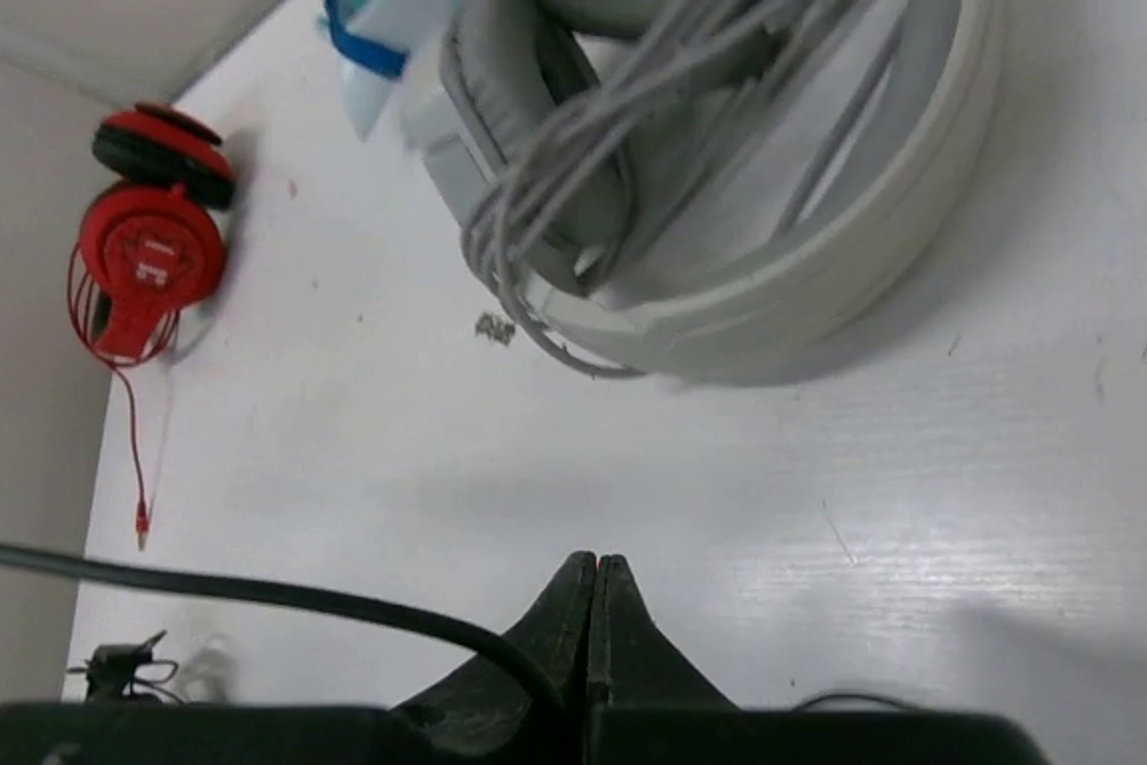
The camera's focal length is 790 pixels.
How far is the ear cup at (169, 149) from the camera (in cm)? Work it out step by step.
Actual size ≈ 4.3 cm
Endpoints: (157, 185), (178, 126)
Size in the image = √((178 − 157)² + (185 − 126)²) = 63 px
Depth = focal length × actual size / size in the image = 790 × 4.3 / 63 = 53.9 cm
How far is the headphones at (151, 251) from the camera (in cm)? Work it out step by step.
Actual size ≈ 17.9 cm
Endpoints: (136, 359), (171, 111)
Size in the image = √((171 − 136)² + (359 − 111)²) = 250 px
Depth = focal length × actual size / size in the image = 790 × 17.9 / 250 = 56.6 cm
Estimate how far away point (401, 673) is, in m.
0.361
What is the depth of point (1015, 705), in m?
0.195
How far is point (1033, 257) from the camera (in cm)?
20.9
